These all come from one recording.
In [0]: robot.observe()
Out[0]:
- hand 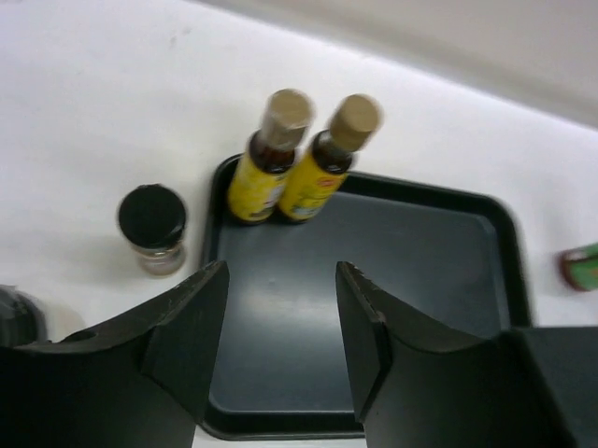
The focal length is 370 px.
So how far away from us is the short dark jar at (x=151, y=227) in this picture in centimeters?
21.7 cm.
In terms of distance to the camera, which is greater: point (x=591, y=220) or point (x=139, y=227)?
Point (x=591, y=220) is further.
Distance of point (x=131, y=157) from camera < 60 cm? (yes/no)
Yes.
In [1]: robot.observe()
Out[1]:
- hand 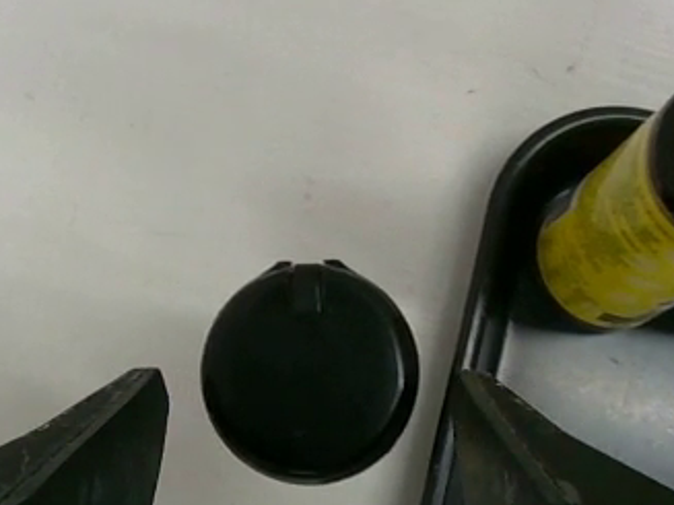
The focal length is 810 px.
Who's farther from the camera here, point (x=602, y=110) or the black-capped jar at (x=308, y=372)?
I think point (x=602, y=110).
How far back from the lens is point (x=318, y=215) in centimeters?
Maybe 25.9 cm.
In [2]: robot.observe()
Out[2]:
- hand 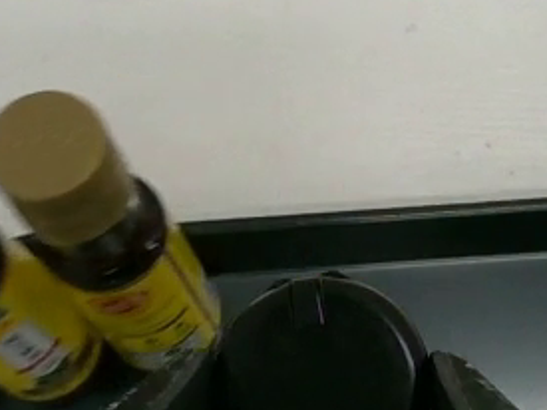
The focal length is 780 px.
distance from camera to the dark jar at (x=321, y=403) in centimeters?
14.0 cm or so.
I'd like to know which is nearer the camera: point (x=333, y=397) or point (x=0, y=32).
Point (x=333, y=397), it seems.
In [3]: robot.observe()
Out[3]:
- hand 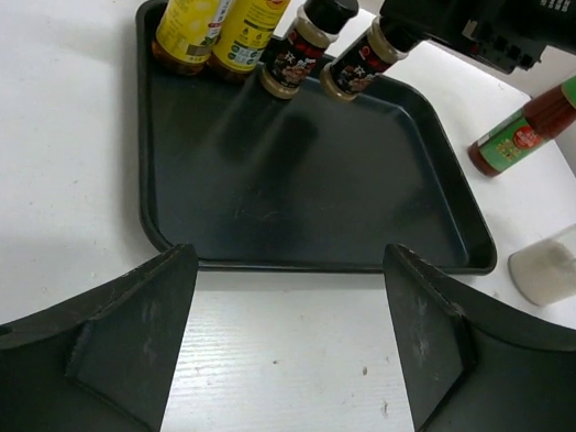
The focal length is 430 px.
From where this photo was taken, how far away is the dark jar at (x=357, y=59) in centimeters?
That's 35.3 cm.
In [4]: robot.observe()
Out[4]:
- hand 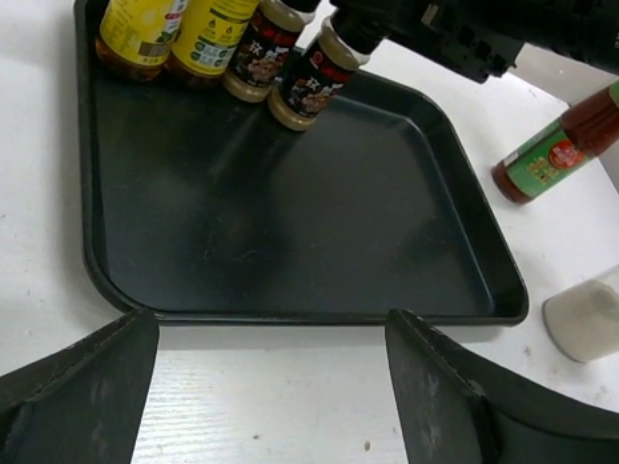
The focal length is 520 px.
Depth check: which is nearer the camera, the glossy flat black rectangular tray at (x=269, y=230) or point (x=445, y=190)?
Looks like the glossy flat black rectangular tray at (x=269, y=230).
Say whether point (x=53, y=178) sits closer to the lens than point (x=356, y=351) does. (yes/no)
Yes.
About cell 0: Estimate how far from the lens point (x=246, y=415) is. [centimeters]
The depth is 29.2 cm.
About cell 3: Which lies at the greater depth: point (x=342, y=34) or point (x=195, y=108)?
My answer is point (x=342, y=34).
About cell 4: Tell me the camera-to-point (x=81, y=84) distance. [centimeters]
I'd say 28.0 cm.
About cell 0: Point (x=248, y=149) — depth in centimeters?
That's 25.4 cm.
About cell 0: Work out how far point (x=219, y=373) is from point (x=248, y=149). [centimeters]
Roughly 18.2 cm in a straight line.
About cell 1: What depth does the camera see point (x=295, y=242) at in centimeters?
Estimated at 25.8 cm.
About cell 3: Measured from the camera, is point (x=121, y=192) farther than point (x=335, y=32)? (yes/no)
No.
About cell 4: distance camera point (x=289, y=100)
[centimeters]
38.4 cm from the camera.
